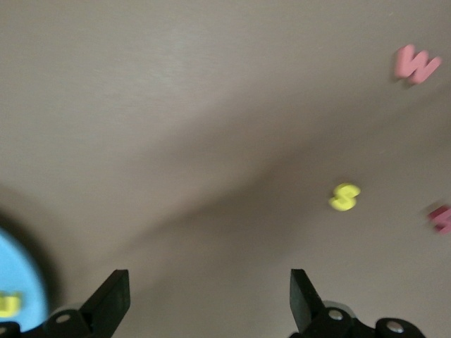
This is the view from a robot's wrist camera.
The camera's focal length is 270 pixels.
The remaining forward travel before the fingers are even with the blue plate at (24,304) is 9 cm.
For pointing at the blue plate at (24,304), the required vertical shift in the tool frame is down.
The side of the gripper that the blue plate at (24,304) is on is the left.
